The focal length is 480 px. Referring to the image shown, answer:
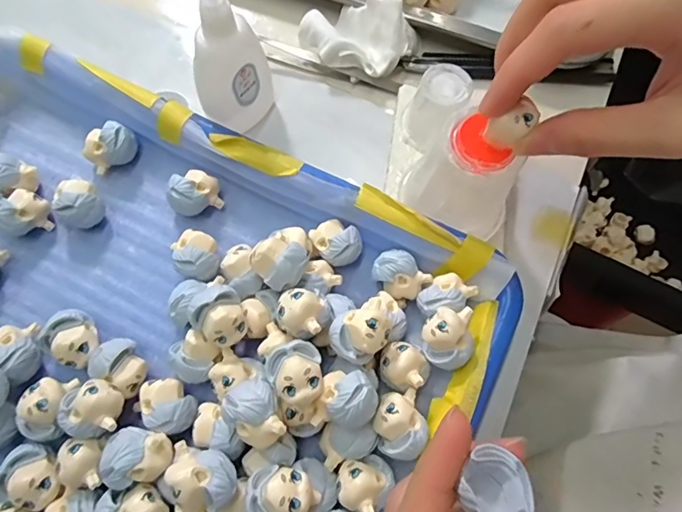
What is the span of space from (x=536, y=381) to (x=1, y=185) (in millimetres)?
346

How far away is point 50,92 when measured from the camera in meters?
0.279

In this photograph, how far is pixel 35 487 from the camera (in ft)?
0.664

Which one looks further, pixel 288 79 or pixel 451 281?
pixel 288 79

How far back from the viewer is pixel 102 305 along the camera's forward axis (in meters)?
0.246

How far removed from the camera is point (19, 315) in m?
0.244

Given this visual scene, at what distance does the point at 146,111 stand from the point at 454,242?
0.181 meters

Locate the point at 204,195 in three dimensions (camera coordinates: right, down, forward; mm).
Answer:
(-73, -33, 255)

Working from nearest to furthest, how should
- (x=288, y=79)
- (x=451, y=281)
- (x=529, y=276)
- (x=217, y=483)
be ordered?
1. (x=217, y=483)
2. (x=451, y=281)
3. (x=529, y=276)
4. (x=288, y=79)

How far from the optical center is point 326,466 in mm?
213

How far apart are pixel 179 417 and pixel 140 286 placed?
76 mm

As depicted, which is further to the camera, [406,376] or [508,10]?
[508,10]

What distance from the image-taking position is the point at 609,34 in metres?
0.162

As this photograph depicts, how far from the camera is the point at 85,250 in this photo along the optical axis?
0.258 meters

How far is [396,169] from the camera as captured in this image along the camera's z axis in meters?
0.276

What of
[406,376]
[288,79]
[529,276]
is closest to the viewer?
[406,376]

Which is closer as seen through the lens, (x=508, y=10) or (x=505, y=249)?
(x=505, y=249)

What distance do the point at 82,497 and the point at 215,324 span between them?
3.60 inches

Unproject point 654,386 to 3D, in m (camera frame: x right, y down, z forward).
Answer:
(0.186, 0.077, 0.285)

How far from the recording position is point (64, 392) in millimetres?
215

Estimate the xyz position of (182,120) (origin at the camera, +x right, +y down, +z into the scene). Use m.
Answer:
(-0.087, -0.075, 0.260)

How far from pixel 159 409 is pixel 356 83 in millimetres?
221

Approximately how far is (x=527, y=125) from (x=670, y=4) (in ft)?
0.195
